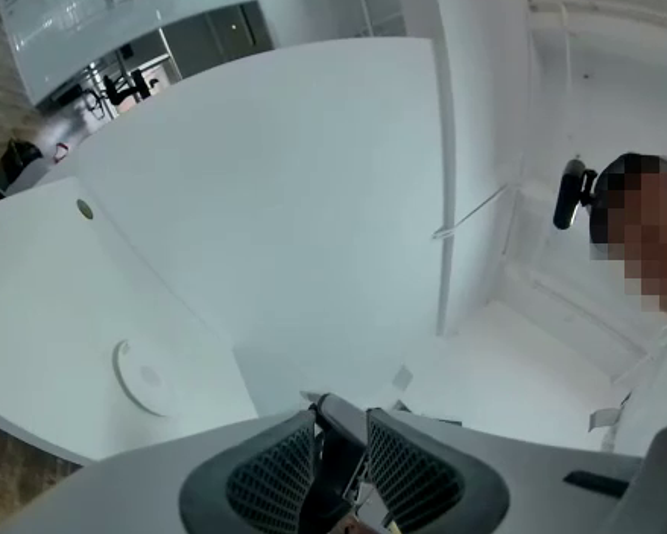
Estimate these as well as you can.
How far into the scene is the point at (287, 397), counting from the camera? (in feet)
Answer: 4 ft.
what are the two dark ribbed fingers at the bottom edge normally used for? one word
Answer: gripping
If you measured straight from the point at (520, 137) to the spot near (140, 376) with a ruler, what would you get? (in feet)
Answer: 8 ft.
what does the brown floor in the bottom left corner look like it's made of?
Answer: wood or wood-look planks
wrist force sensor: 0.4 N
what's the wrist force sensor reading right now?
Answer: The wrist force sensor reads 0.4 N.
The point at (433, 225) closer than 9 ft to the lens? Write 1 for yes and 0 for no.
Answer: 1
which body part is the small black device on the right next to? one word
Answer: head
